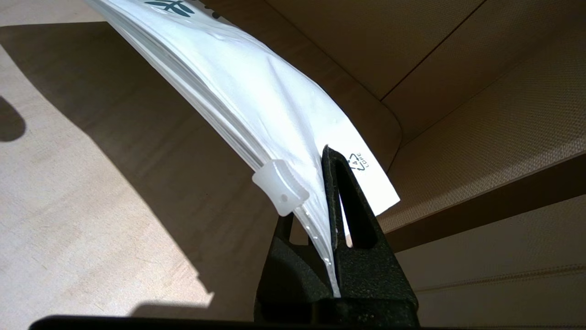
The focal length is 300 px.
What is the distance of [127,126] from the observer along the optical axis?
0.632ft

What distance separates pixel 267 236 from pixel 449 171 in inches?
4.81

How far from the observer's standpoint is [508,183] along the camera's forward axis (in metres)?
0.133

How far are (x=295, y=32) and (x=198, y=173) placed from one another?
199mm

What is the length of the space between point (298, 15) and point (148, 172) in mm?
223

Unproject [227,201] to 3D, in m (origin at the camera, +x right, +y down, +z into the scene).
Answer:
(-0.044, 0.025, 0.198)

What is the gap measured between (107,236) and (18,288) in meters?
0.039

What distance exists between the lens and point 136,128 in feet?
0.639

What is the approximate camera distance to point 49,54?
0.193 m

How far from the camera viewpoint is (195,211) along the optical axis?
0.612ft

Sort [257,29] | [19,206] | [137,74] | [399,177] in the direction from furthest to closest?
[257,29] > [399,177] > [137,74] > [19,206]

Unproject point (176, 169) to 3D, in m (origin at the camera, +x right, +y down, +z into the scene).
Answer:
(-0.075, 0.003, 0.194)

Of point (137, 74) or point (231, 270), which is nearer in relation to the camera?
point (231, 270)

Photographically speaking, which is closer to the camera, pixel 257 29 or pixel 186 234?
pixel 186 234

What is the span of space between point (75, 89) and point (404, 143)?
27.4 cm

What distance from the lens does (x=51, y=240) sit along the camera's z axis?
15.0cm

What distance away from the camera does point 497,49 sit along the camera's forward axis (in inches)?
9.16

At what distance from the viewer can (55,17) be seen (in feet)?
0.677

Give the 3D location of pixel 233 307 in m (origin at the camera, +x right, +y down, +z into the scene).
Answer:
(-0.034, 0.082, 0.170)

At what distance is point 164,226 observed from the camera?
0.573 ft

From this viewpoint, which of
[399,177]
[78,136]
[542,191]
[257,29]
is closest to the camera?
[542,191]

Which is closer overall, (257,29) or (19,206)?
(19,206)

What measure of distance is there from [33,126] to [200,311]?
142 mm
